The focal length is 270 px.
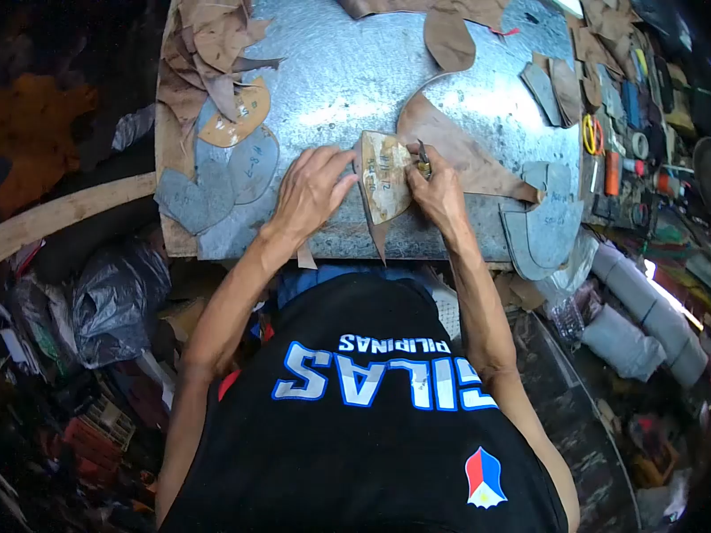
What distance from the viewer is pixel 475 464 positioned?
0.540ft

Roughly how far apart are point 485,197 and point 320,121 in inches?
12.13

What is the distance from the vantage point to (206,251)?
422mm

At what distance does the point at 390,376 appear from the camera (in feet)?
0.843

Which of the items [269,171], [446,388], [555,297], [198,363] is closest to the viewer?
[446,388]

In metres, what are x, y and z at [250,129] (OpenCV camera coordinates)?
(-0.159, -0.211, 0.358)

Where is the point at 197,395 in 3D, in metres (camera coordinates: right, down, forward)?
(-0.177, 0.147, 0.246)

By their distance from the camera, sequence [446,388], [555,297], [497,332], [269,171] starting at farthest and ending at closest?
[555,297] > [269,171] > [497,332] > [446,388]

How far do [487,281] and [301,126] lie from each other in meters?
0.353

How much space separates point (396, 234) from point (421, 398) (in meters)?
0.281

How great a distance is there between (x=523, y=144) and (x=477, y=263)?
0.914ft

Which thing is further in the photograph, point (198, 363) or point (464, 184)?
point (464, 184)

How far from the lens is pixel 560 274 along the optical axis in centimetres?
87.1

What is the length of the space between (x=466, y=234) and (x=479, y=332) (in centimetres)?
14.1

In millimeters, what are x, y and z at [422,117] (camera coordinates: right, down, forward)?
(106, -232, 373)

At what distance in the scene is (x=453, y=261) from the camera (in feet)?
1.194

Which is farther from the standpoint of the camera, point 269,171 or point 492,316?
point 269,171

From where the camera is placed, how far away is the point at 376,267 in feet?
1.824

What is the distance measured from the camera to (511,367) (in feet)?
1.065

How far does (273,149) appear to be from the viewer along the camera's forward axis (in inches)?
14.89

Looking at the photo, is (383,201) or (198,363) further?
(383,201)

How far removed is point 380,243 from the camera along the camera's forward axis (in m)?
0.449

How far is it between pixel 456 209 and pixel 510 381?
0.794 ft
